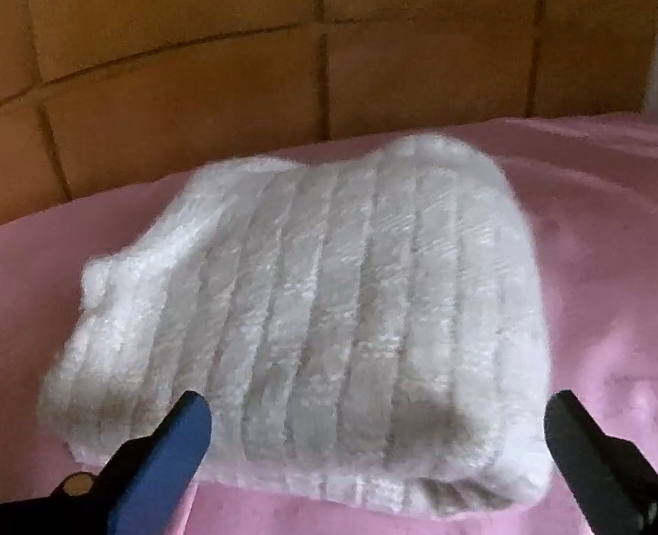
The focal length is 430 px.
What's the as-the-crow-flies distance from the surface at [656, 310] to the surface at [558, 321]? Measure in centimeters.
8.3 centimeters
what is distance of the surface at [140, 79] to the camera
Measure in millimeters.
430 millimeters
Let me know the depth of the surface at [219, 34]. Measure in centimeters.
42.6 centimeters
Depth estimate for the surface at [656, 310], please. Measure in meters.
0.233 meters
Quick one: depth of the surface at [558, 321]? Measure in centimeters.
23.4 centimeters
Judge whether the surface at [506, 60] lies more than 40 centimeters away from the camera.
yes
